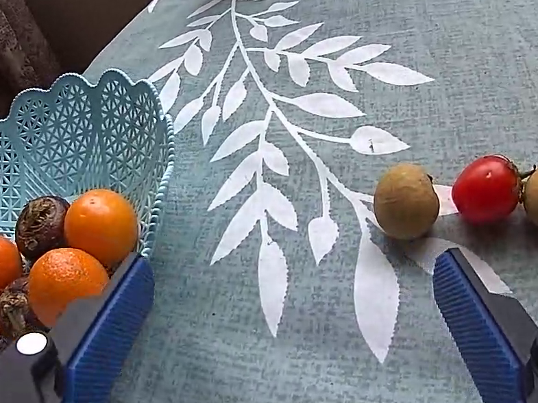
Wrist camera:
farther of the brown-yellow fruit at pixel x=406, y=202 and the light blue lattice basket: The light blue lattice basket
the brown-yellow fruit at pixel x=406, y=202 width across: 2.4 cm
